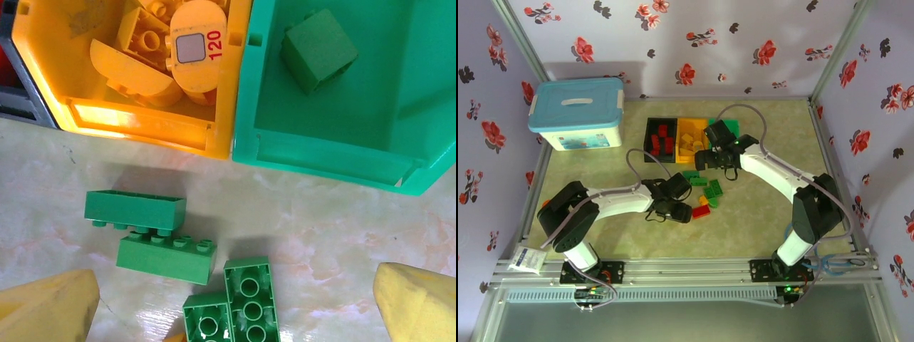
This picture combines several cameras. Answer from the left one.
**With 50 mm more along my pointing direction, would I still be short of the green bricks @ (165,257)? True or false?**
true

**How far is the green bricks @ (165,257) laterally from where the fingertips are?**
left by 44 mm

